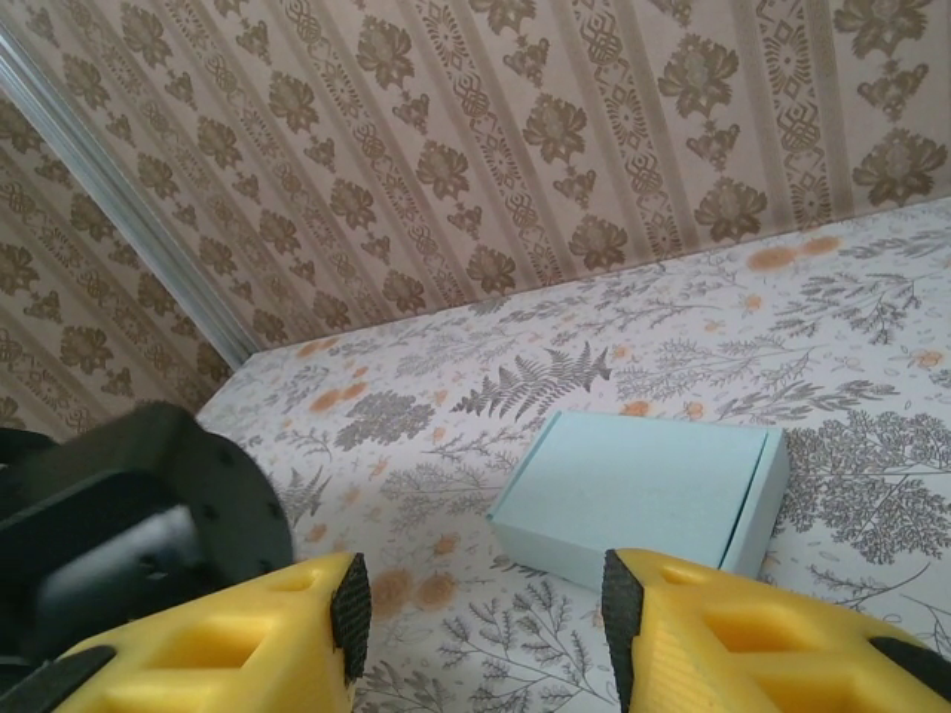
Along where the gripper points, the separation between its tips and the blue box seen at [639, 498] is 192 millimeters.
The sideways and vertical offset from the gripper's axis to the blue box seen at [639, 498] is 90 millimeters right and 139 millimeters down.
